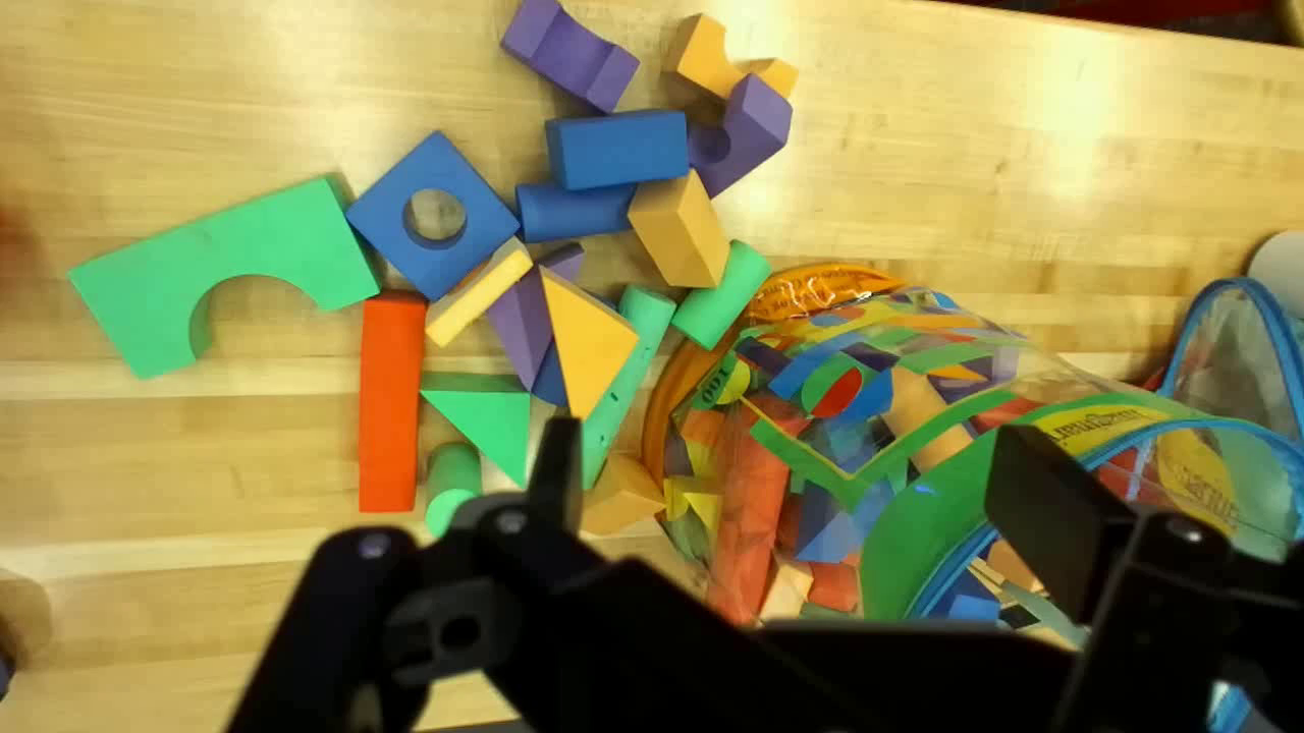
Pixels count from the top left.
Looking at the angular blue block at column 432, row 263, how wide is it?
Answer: Around 7.6 centimetres.
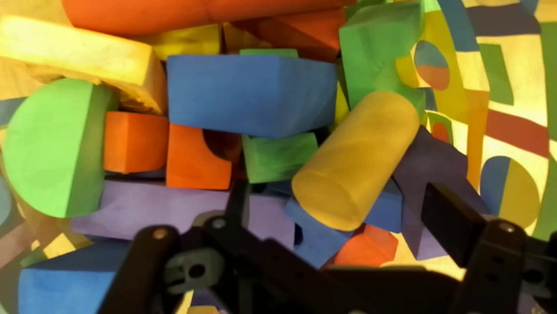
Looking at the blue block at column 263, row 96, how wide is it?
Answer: Around 3.9 centimetres.
